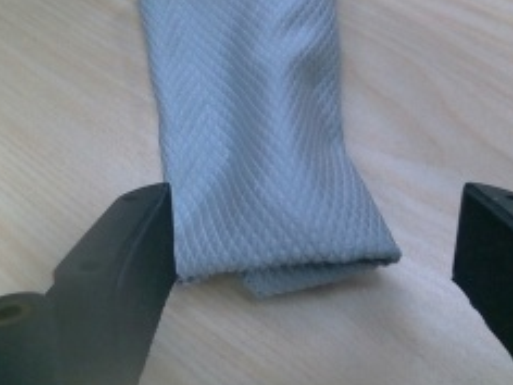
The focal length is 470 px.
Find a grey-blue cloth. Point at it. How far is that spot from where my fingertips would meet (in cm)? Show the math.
Where the fingertips would meet: at (310, 214), depth ≈ 11.2 cm
Grey-blue cloth: at (279, 220), depth ≈ 12.3 cm
Ahead = object depth - fingertip depth = 12.3 - 11.2 = 1.1 cm
Right of the fingertips ≈ -0.7 cm
Down from the fingertips ≈ 0.2 cm
Straight-line distance = sqrt(ahead^2 + right^2 + down^2) = sqrt(1.1^2 + (-0.7)^2 + 0.2^2) = 1.3 cm
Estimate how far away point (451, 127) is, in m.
0.162
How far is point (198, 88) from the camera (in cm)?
16.5
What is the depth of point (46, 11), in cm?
18.9
